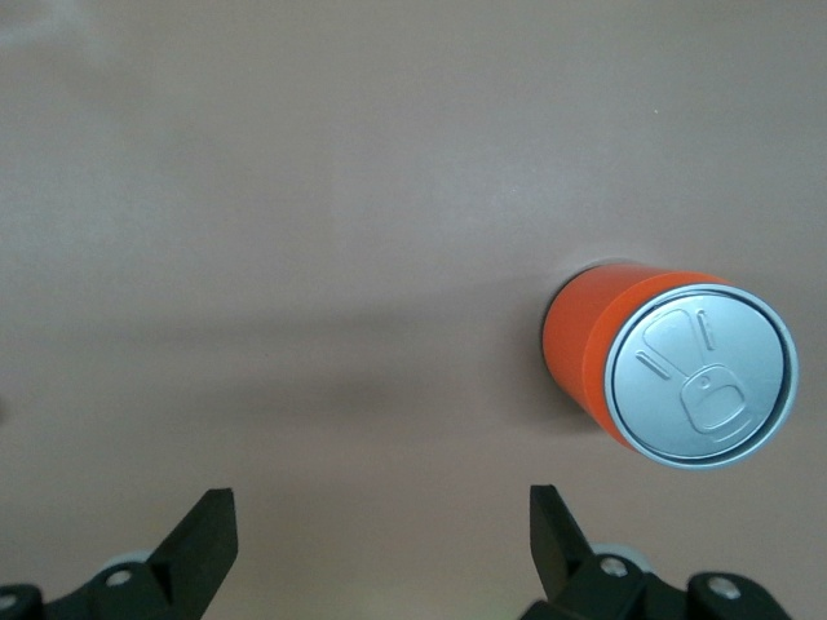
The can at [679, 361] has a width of 7 inches.
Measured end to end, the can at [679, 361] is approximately 10 inches.
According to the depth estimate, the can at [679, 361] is 17 inches from the camera.
